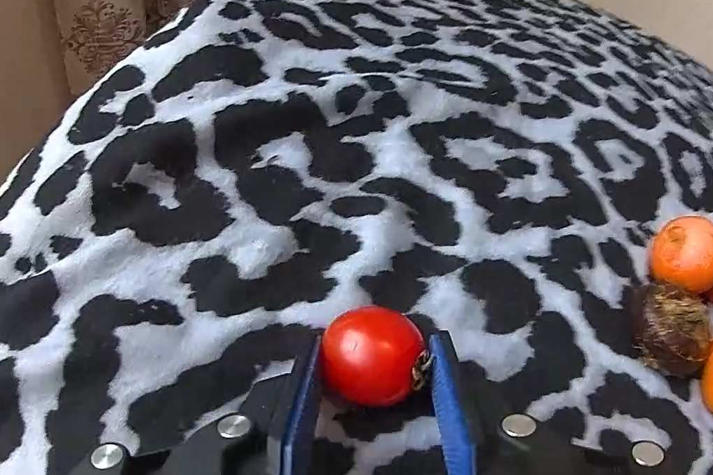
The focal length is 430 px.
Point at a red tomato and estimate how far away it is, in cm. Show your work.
Location: (371, 348)
Endpoints: (320, 344), (417, 366)
Apparent size = √((417 - 320)² + (366 - 344)²) = 99 px
Physical size ≈ 2.6 cm
Depth = focal length · physical size / apparent size = 430 · 2.6 / 99 = 11.3 cm
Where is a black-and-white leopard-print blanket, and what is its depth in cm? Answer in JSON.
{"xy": [441, 139], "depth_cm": 19.8}
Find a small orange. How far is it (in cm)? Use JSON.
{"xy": [690, 250], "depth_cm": 15.2}
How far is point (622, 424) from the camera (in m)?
0.127
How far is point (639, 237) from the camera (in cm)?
18.8
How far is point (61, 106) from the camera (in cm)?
52.1
